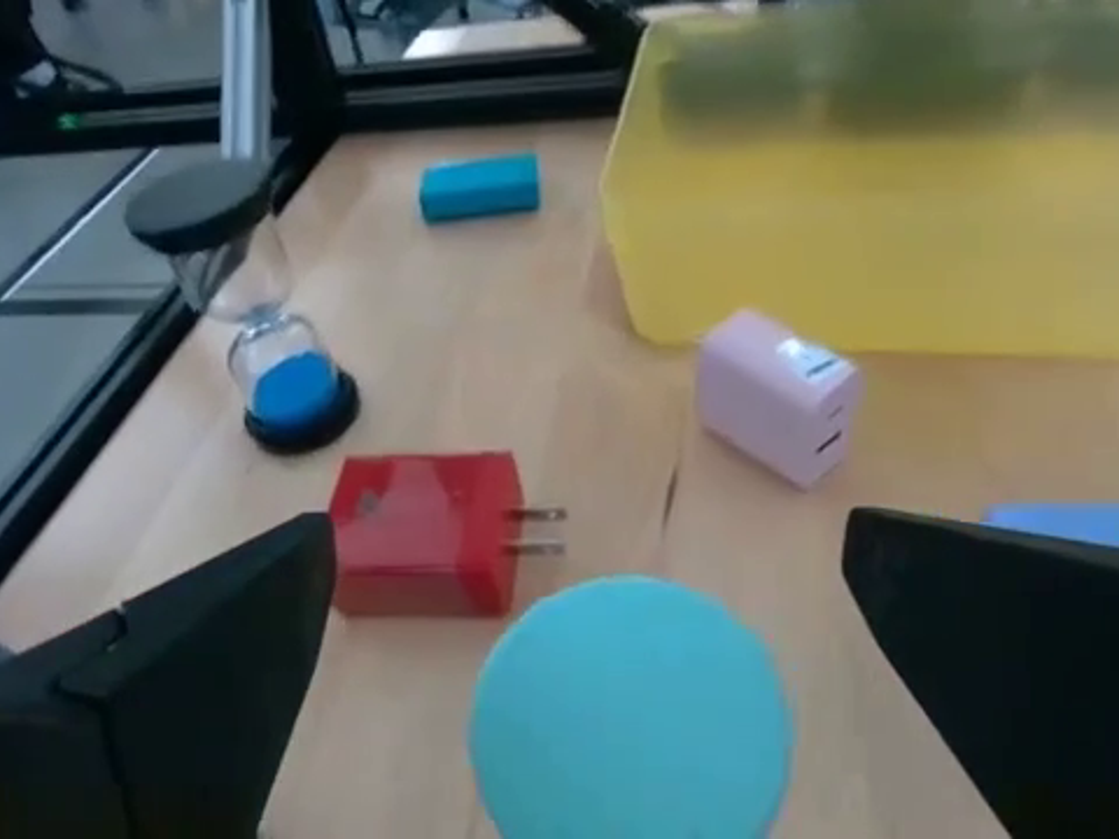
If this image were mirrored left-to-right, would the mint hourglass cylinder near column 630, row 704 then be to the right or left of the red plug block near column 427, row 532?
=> left
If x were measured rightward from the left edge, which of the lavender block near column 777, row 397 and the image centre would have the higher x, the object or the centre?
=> the object
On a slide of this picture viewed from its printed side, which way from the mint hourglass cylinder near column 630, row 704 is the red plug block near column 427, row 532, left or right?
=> left
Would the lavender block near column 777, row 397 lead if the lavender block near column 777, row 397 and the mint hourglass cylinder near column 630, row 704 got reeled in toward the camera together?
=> no
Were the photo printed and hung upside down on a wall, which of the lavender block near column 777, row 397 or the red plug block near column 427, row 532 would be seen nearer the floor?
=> the lavender block
